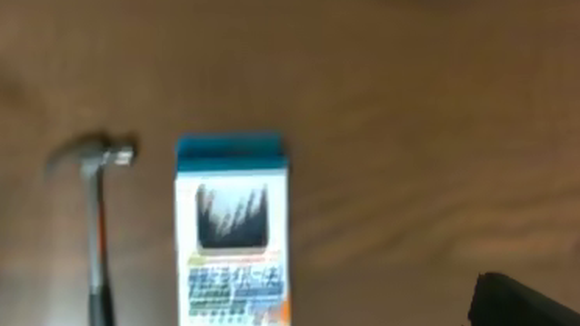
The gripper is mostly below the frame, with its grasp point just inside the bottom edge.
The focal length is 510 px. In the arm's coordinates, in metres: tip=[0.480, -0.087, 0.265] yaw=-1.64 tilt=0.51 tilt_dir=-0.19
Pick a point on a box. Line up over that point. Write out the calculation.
Box: pixel (233, 219)
Where the gripper would land: (197, 210)
Gap right in the image ≈ 0.024 m
Gap up in the image ≈ -0.006 m
Image right, in the arm's axes = (cos(yaw), sin(yaw)) = (cos(-1.64), sin(-1.64)) = (-0.069, -0.998)
Image up, in the arm's axes = (-sin(yaw), cos(yaw)) = (0.998, -0.069)
Move = gap right * image right + gap up * image up = 0.024 * (-0.069, -0.998) + (-0.006) * (0.998, -0.069) = (-0.008, -0.024) m
Goal = tip + move = (0.480, -0.087) + (-0.008, -0.024) = (0.472, -0.111) m
Length of the move = sqrt((-0.008)^2 + (-0.024)^2) = 0.025 m
Lined up before moving (within 0.02 m)? 0.025 >= 0.02, so no
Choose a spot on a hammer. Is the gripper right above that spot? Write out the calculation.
Hammer: pixel (94, 150)
Where the gripper would land: (197, 210)
Gap right in the image ≈ -0.072 m
Gap up in the image ≈ 0.040 m
Image right, in the arm's axes = (cos(yaw), sin(yaw)) = (cos(-1.64), sin(-1.64)) = (-0.069, -0.998)
Image up, in the arm's axes = (-sin(yaw), cos(yaw)) = (0.998, -0.069)
Move = gap right * image right + gap up * image up = -0.072 * (-0.069, -0.998) + 0.040 * (0.998, -0.069) = (0.045, 0.069) m
Goal = tip + move = (0.480, -0.087) + (0.045, 0.069) = (0.525, -0.018) m
Length of the move = sqrt(0.045^2 + 0.069^2) = 0.082 m
Lined up (within 0.02 m)? 0.082 >= 0.02, so no
